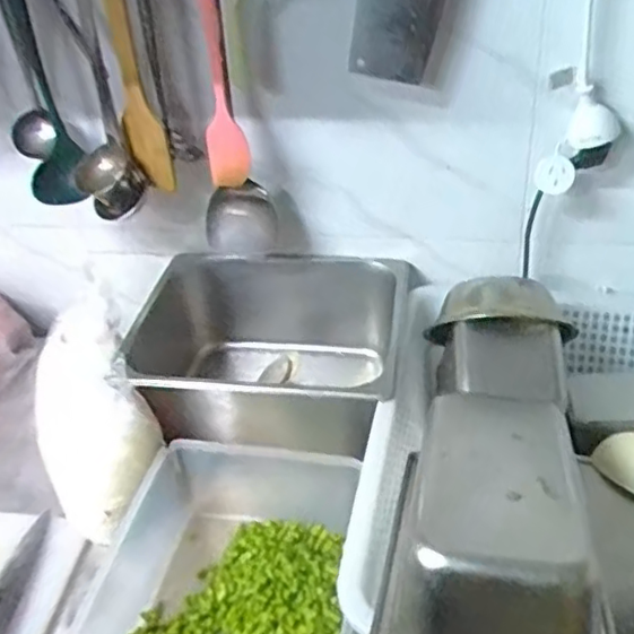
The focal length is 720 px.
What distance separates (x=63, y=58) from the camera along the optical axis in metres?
0.85

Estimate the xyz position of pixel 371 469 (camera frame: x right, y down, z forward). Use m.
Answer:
(0.051, 0.142, 0.679)

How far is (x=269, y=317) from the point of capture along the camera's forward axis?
41.65 inches

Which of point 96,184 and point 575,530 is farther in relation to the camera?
point 96,184

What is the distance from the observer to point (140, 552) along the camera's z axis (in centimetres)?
82.1

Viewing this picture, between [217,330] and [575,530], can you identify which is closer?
[575,530]

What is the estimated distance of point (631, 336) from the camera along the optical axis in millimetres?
909

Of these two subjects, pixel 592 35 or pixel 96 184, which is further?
pixel 96 184

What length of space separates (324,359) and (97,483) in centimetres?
34.7

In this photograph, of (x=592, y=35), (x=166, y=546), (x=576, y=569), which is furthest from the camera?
(x=166, y=546)

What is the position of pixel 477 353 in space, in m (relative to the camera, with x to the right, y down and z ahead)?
(0.172, 0.038, 0.773)

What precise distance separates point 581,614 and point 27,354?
0.85 meters

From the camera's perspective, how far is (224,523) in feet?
2.69

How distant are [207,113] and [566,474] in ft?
1.92

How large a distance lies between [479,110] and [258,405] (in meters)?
0.43

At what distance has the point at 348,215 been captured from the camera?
964mm

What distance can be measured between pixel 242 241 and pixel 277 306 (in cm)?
12.2

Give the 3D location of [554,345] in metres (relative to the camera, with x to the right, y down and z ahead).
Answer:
(0.253, 0.030, 0.768)

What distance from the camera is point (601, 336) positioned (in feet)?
3.03

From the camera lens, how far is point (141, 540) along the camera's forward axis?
0.83 m

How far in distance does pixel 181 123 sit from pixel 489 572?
625mm

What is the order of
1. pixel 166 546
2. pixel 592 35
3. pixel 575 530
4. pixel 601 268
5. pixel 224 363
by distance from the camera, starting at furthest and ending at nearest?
pixel 224 363 > pixel 601 268 > pixel 166 546 > pixel 592 35 > pixel 575 530

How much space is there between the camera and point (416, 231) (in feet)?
3.18
